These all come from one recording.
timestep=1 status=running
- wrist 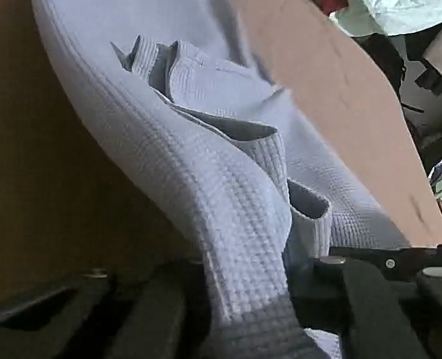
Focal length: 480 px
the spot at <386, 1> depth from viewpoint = 113.5 centimetres
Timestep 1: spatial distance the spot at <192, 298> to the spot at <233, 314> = 0.9 centimetres
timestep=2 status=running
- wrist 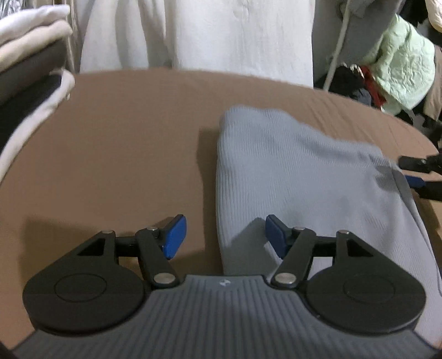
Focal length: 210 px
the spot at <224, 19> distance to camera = 44.2 centimetres
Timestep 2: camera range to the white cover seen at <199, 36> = 45.9 centimetres
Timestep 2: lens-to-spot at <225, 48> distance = 49.2 centimetres
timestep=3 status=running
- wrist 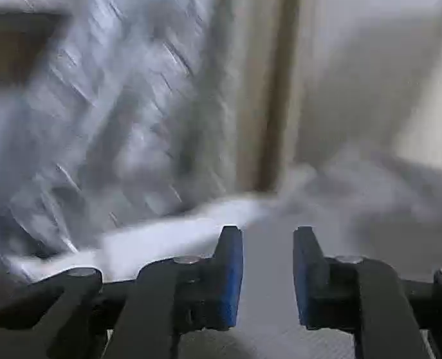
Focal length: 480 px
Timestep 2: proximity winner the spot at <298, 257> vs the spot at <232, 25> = the spot at <298, 257>
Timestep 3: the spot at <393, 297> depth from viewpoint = 8.7 centimetres
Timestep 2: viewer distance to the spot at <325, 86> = 73.0 centimetres
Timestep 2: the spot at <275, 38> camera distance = 48.2 centimetres
